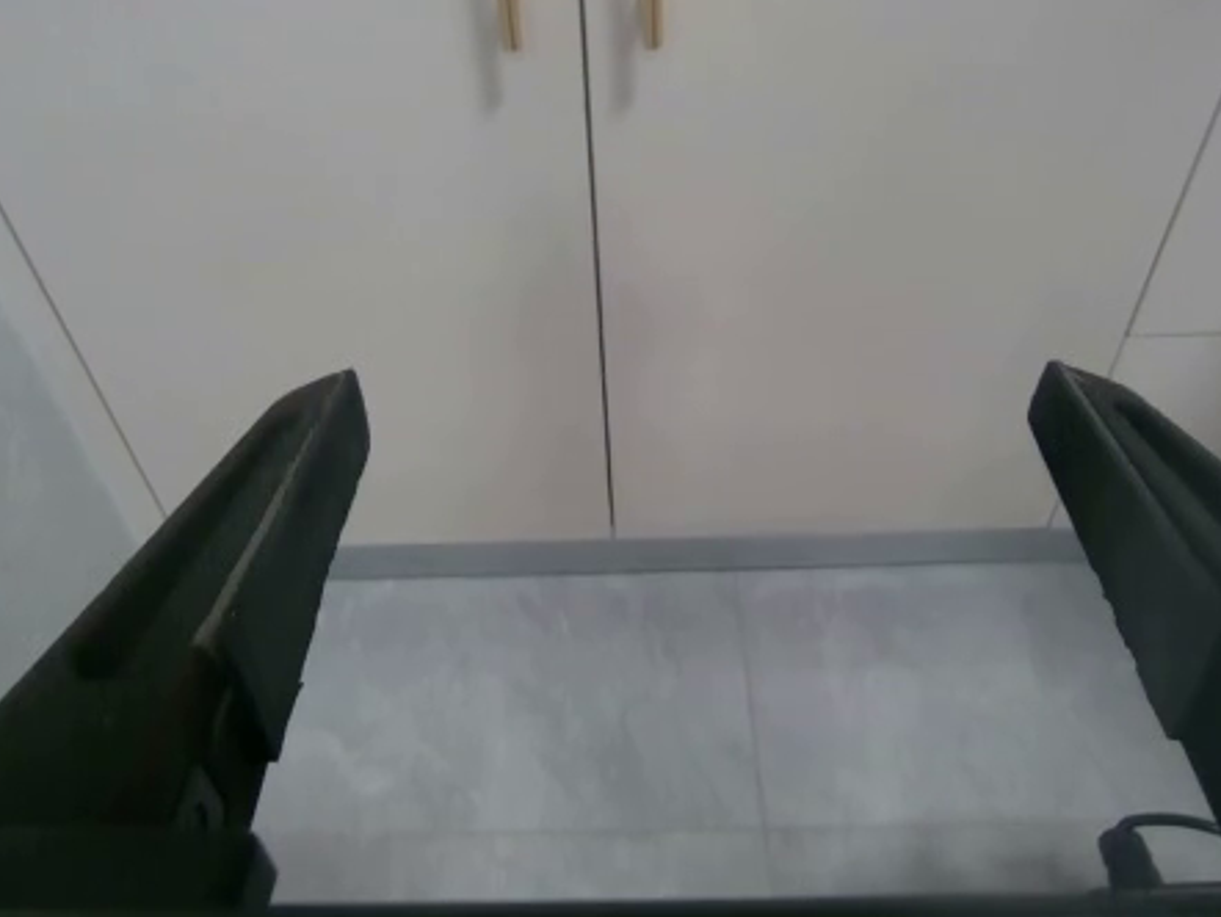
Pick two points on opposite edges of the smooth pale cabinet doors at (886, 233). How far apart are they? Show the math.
Actual span ≈ 40.3 cm
Edges: (600, 233), (1161, 233)
Span in pixels = 1161 - 600 = 561 px
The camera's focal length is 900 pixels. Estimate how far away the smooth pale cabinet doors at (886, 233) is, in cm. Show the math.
Distance = focal length * actual span / span in pixels = 900 * 40.3 / 561 = 64.7 cm
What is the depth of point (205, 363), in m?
0.672
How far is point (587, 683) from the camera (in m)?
0.870
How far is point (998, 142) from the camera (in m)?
0.587
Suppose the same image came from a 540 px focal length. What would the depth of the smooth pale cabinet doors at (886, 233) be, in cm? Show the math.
Distance = focal length * actual span / span in pixels = 540 * 40.3 / 561 = 38.8 cm
